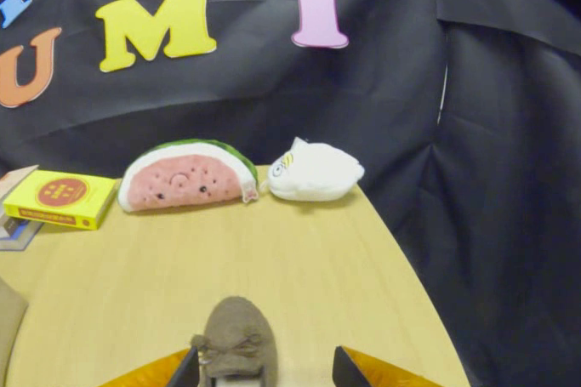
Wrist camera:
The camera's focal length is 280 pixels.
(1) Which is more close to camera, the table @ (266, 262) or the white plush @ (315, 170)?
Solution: the table
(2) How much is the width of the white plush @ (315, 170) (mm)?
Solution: about 186 millimetres
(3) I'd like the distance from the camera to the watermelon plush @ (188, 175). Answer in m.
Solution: about 0.513 metres
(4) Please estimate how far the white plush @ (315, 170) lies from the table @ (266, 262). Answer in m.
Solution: about 0.228 metres
